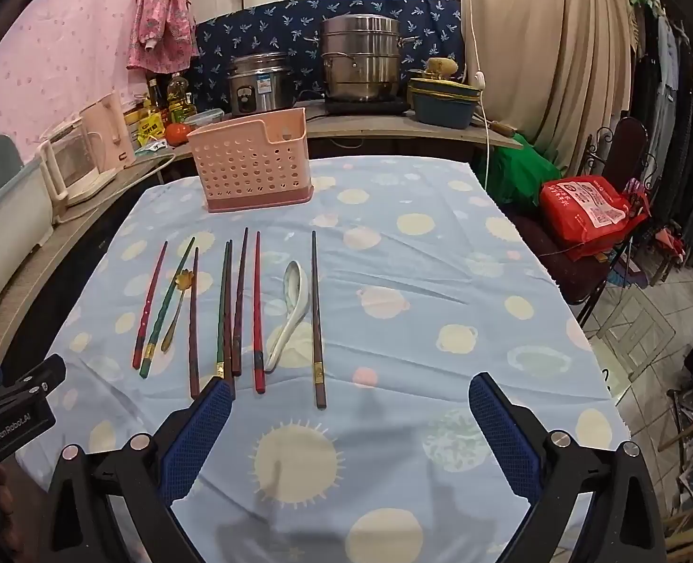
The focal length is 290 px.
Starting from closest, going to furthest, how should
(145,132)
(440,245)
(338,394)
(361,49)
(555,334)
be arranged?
(338,394) → (555,334) → (440,245) → (361,49) → (145,132)

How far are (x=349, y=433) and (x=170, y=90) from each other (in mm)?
1288

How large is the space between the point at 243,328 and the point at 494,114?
1.304m

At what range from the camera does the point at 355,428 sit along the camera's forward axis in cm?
19.8

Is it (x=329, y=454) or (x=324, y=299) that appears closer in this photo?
(x=329, y=454)

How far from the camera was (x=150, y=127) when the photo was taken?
784mm

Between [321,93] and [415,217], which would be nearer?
[415,217]

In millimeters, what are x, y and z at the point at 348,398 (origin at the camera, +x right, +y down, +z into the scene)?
(1, 92, 217)

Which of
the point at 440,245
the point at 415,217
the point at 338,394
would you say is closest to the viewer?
the point at 338,394

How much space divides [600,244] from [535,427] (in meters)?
1.056

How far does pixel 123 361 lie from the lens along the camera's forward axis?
244 millimetres

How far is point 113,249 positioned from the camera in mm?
421

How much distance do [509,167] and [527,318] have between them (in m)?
0.813

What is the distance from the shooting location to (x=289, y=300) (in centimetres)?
29.9

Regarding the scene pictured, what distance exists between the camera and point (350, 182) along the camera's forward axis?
508mm

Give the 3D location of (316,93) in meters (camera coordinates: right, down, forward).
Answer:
(-0.141, -0.874, 1.155)

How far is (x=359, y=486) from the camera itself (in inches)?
6.50

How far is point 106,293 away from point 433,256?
468 millimetres

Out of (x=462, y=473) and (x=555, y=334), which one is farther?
(x=555, y=334)

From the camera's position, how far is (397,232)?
0.381 meters

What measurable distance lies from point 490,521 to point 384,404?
128mm

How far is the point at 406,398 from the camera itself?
0.214m

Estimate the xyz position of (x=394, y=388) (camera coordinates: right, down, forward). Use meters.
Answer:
(0.038, 0.085, 0.221)
